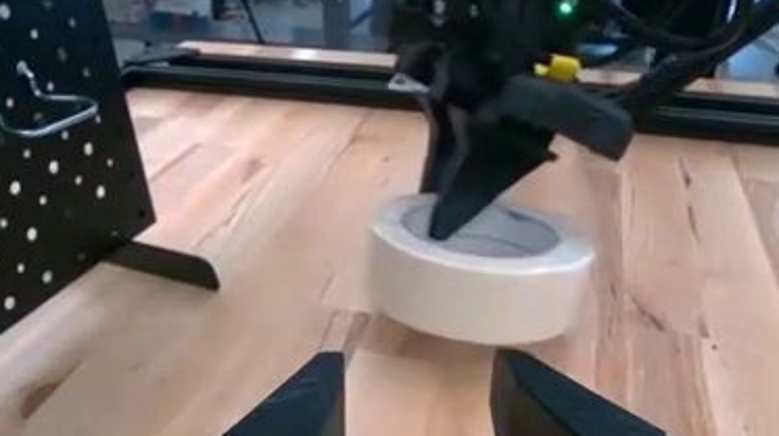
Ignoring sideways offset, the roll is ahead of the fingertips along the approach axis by 19 cm.
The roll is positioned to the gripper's right.
